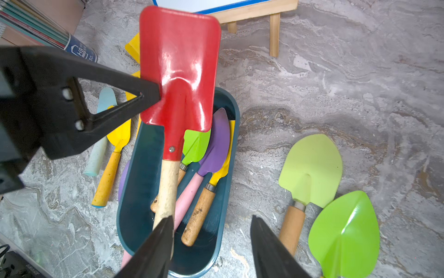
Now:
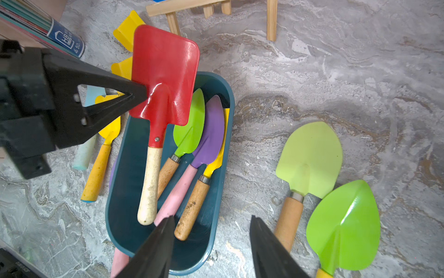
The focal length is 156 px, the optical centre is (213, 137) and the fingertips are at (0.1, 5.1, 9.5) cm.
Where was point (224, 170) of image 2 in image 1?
[230, 178]
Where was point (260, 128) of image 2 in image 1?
[263, 139]
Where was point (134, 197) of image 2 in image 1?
[143, 202]
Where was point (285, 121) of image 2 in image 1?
[287, 133]
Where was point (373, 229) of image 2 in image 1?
[373, 239]
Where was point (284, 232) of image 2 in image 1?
[287, 240]
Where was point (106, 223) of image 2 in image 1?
[117, 227]
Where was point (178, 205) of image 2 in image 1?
[184, 212]
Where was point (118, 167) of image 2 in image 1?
[130, 173]
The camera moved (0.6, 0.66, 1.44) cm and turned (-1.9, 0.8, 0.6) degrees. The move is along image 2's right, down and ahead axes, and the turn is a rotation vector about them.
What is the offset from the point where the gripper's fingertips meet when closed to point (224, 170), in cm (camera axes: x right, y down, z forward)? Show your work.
Same point in image 1: (230, 178)
Lens distortion: small
Corrected for the turn = (230, 178) rotated by (1.9, -0.8, -0.6) degrees = (228, 172)
Parallax in x = 228 - 224 = 4 px, too small to triangulate
Depth by eye ≈ 18.9 cm
Right of the camera ≈ 1.4 cm
Down from the camera ≈ 3.8 cm
Offset = (right, down, depth) - fingertips = (1.4, 3.8, 18.9) - (0.1, 5.1, 9.5) = (1.3, -1.3, 9.4) cm
Between the fingers? no
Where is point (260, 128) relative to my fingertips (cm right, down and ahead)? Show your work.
Same point in image 1: (263, 139)
Lens distortion: small
Corrected for the turn = (263, 139) rotated by (1.9, -0.8, -0.6) degrees = (261, 133)
Parallax in y = 133 - 128 = 5 px, too small to triangulate
Depth by eye ≈ 25.3 cm
Right of the camera ≈ 7.7 cm
Down from the camera ≈ -1.3 cm
Offset = (right, down, depth) - fingertips = (7.7, -1.3, 25.3) - (0.1, 5.1, 9.5) = (7.6, -6.4, 15.8) cm
Between the fingers? no
